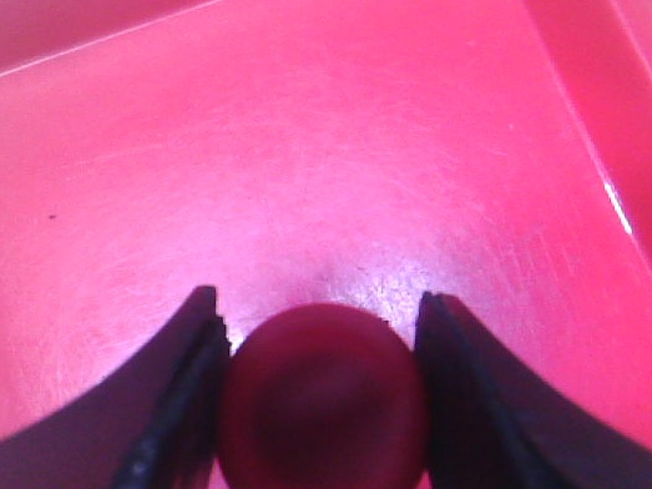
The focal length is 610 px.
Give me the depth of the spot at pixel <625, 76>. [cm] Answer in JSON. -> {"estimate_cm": 18.6}
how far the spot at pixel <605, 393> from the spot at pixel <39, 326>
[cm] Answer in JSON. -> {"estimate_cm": 17.6}
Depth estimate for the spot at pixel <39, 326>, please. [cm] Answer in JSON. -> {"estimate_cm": 19.5}
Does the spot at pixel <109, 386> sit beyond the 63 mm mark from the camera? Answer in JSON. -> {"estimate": true}
